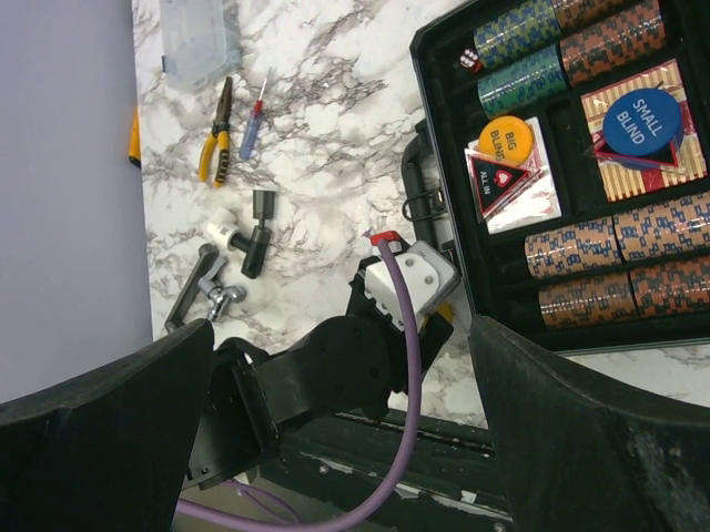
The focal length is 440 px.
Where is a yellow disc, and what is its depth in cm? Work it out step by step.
Location: (506, 139)
Edges: (484, 128), (532, 151)
Apparent span = √((532 - 484)² + (151 - 128)²) = 53 px
Real span ≈ 4.9 cm
Depth = focal length · real span / apparent span = 440 · 4.9 / 53 = 40.7 cm
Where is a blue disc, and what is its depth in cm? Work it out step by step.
Location: (645, 121)
Edges: (628, 93), (656, 152)
Apparent span = √((656 - 628)² + (152 - 93)²) = 65 px
Real span ≈ 4.9 cm
Depth = focal length · real span / apparent span = 440 · 4.9 / 65 = 33.2 cm
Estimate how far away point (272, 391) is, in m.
0.270
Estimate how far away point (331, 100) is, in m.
0.541
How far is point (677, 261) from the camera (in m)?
0.318
